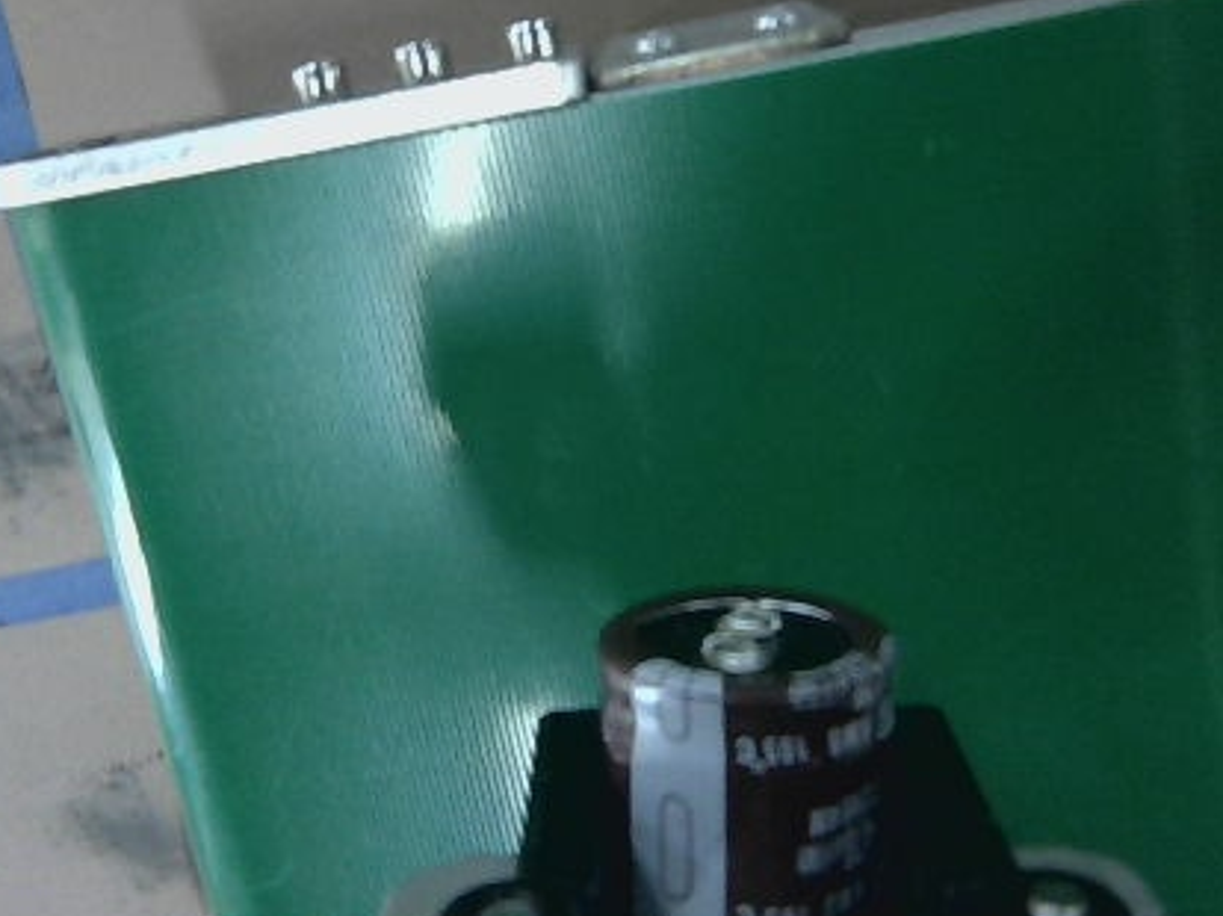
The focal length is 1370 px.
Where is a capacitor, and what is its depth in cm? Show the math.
Pixel: (751, 695)
Endpoints: (618, 797), (881, 797)
Span in the image = 881 − 618 = 263 px
True span ≈ 2.5 cm
Depth = focal length × true span ÷ span in the image = 1370 × 2.5 ÷ 263 = 13.0 cm
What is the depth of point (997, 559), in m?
0.187
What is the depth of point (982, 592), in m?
0.188
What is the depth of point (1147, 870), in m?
0.195
